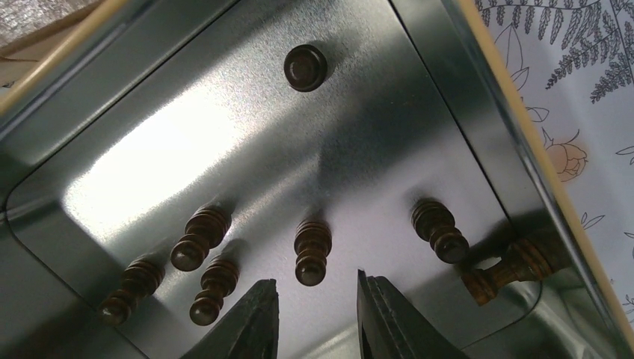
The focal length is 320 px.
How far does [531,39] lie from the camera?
4.59 inches

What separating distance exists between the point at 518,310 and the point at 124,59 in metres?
0.200

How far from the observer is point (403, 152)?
0.418ft

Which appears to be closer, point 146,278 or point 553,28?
point 553,28

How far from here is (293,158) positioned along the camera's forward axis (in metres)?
0.129

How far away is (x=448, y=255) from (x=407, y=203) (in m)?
0.030

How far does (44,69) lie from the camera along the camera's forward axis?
0.220 feet

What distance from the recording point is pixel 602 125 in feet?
0.415

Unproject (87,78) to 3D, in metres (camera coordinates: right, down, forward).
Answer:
(-0.086, -0.039, 0.118)

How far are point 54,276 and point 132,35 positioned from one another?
0.378 feet

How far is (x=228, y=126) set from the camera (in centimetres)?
12.5

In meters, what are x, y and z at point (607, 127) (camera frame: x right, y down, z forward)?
(0.115, -0.022, 0.127)

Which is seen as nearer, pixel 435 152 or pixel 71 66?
pixel 71 66

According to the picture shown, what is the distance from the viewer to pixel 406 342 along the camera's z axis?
0.191 feet

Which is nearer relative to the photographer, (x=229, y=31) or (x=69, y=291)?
(x=229, y=31)

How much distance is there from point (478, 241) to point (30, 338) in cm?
21.9

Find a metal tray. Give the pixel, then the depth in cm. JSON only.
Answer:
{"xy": [149, 142], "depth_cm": 12.7}

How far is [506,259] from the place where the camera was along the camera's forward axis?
0.431 ft
